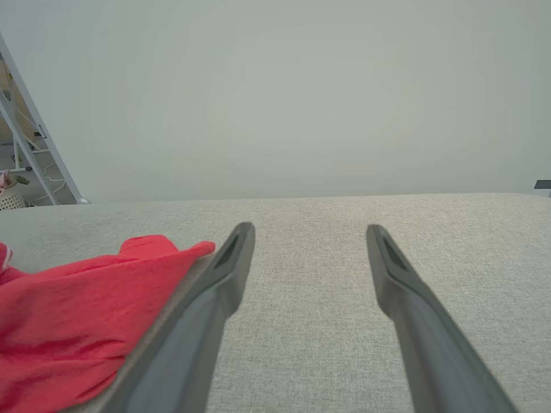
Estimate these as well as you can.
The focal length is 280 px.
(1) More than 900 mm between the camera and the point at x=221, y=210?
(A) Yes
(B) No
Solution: (B) No
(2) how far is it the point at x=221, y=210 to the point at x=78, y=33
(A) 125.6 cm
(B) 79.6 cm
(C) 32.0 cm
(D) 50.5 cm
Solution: (D) 50.5 cm
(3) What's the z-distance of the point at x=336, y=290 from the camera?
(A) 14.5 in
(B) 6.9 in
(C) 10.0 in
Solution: (C) 10.0 in
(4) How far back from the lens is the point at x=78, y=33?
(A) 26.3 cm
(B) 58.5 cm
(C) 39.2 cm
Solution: (B) 58.5 cm
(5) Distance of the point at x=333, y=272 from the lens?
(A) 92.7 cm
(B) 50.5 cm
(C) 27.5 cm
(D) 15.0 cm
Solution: (C) 27.5 cm
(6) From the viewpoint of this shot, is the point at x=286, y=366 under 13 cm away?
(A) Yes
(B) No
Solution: (B) No
